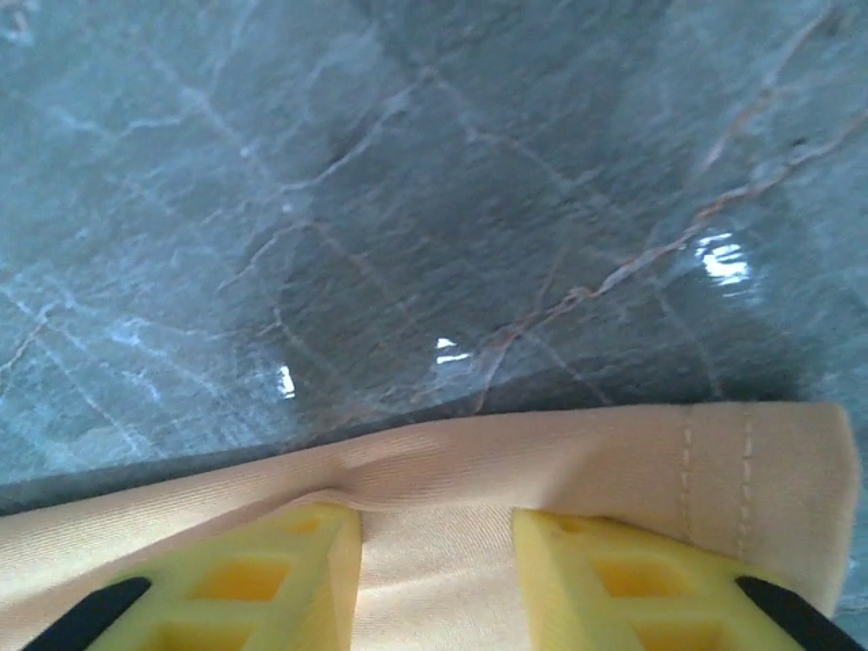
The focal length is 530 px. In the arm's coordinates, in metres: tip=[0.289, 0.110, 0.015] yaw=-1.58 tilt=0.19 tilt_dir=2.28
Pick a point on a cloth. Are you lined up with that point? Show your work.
Cloth: pixel (752, 482)
Where the gripper would land: (441, 520)
Error right in the image ≈ 0.042 m
Error up in the image ≈ 0.026 m
Image right, in the arm's axes = (cos(yaw), sin(yaw)) = (cos(-1.58), sin(-1.58)) = (-0.009, -1.000)
Image up, in the arm's axes = (-sin(yaw), cos(yaw)) = (1.000, -0.009)
Move = error right · image right + error up · image up = 0.042 · (-0.009, -1.000) + 0.026 · (1.000, -0.009) = (0.026, -0.042) m
New position = tip + move = (0.289, 0.110) + (0.026, -0.042) = (0.315, 0.068) m
Length of the move = √(0.026² + (-0.042)²) = 0.049 m
Lined up (within 0.02 m)? 0.049 ≥ 0.02, so no
